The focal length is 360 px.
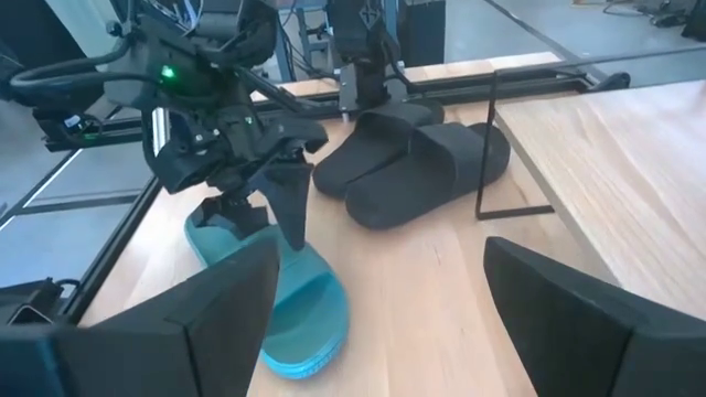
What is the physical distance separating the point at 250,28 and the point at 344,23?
257 millimetres

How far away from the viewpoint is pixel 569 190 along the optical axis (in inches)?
9.22

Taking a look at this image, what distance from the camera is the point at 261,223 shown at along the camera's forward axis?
0.372m

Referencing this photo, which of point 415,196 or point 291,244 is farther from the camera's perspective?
point 415,196

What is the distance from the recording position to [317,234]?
0.441m

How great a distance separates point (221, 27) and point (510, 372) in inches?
15.49

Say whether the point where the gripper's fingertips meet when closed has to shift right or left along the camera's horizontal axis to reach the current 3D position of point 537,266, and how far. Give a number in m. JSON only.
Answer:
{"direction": "right", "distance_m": 0.032}

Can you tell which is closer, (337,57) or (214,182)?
(214,182)

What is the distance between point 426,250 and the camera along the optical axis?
39.8cm

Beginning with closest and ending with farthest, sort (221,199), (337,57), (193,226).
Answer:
(221,199)
(193,226)
(337,57)

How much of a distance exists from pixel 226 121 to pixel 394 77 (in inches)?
16.05

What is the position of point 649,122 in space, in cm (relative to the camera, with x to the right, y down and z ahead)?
(22.8, -5.9, 27.2)

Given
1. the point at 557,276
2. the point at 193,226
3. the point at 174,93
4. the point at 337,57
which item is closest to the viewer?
the point at 557,276

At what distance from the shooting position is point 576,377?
0.069 metres

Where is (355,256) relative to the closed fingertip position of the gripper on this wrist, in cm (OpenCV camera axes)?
(-0.5, 4.6, 29.8)

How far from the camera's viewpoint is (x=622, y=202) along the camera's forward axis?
0.716 ft

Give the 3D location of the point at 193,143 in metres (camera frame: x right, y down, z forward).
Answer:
(-0.135, -0.048, 0.309)

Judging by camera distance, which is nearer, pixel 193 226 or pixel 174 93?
pixel 174 93

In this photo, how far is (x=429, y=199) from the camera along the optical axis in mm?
435

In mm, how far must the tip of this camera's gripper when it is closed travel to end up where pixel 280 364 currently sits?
233

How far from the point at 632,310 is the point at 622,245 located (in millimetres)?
168

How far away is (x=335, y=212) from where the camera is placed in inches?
18.40

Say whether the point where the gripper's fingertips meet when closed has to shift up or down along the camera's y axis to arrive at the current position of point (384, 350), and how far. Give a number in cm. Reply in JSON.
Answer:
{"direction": "down", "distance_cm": 11.7}

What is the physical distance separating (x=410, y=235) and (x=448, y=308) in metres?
0.101

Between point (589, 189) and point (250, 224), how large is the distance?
291 mm

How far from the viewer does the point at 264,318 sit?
9.3 cm

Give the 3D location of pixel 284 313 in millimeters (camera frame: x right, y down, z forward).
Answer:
(-61, 105, 329)
